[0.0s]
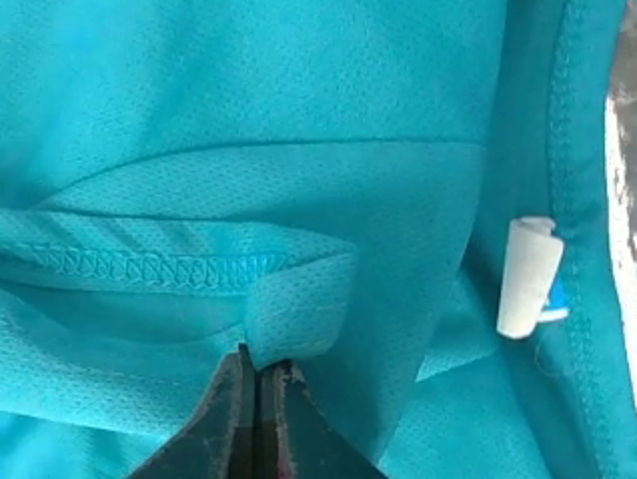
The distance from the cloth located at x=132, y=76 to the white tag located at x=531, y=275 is 10.7 cm.
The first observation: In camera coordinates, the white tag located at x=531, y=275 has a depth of 19.1 cm.
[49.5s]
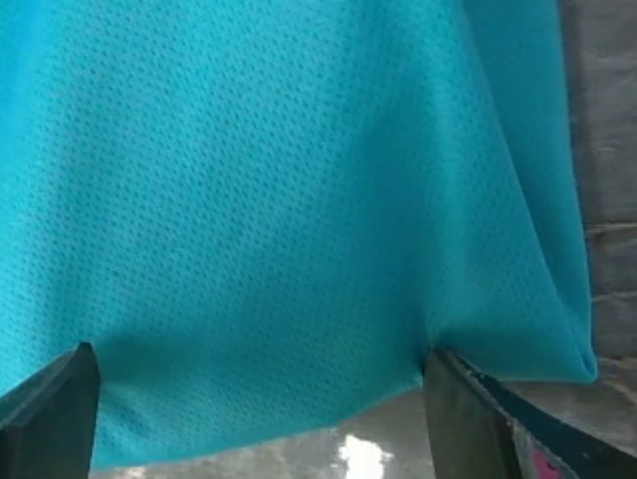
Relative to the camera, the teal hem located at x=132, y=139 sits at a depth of 14.3 cm.
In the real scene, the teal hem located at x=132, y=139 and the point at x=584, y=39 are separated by 8.2 cm, point to point.
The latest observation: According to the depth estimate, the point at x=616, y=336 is 14.3 cm from the camera.
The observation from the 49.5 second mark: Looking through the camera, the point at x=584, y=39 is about 14.1 cm away.
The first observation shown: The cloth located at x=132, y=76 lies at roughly 18.8 cm from the camera.
